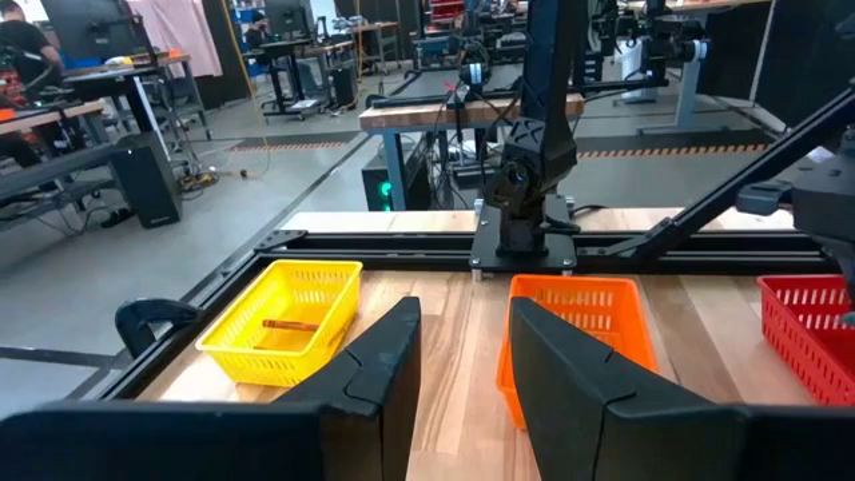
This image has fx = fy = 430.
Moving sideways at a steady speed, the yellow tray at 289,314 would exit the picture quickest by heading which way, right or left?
left

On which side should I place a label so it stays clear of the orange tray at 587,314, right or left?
left

